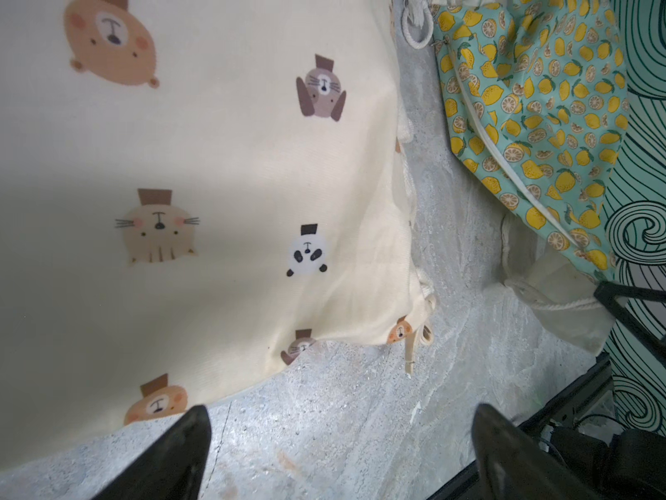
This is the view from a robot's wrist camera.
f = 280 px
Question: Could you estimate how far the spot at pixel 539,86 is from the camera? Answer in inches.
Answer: 14.5

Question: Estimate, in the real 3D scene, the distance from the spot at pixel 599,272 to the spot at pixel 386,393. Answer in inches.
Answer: 10.6

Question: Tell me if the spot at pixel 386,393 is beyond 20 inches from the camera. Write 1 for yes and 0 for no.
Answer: 0

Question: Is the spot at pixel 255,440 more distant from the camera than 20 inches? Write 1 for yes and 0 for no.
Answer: 0

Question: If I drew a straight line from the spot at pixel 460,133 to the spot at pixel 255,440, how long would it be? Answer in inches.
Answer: 15.1

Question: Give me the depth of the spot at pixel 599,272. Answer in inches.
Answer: 11.9

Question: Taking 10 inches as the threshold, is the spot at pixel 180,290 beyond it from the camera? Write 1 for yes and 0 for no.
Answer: 0

